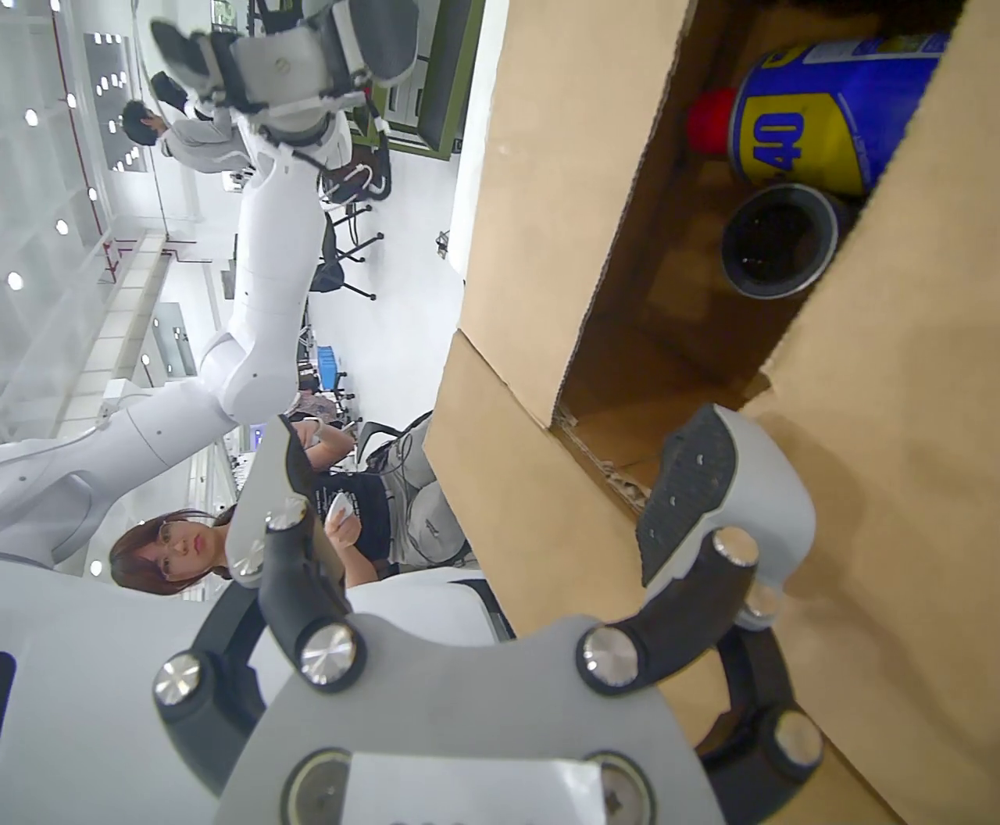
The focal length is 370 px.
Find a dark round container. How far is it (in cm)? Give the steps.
Location: (781, 241)
Edge pixels: (750, 297), (807, 186)
Size in pixels = sqrt((807 - 750)^2 + (297 - 186)^2) = 125 px
Real size ≈ 5.1 cm
Distance from the camera = focal length * real size / size in pixels = 370 * 5.1 / 125 = 15.1 cm
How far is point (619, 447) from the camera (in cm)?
17.8
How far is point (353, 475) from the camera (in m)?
1.135
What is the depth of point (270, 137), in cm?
28.4
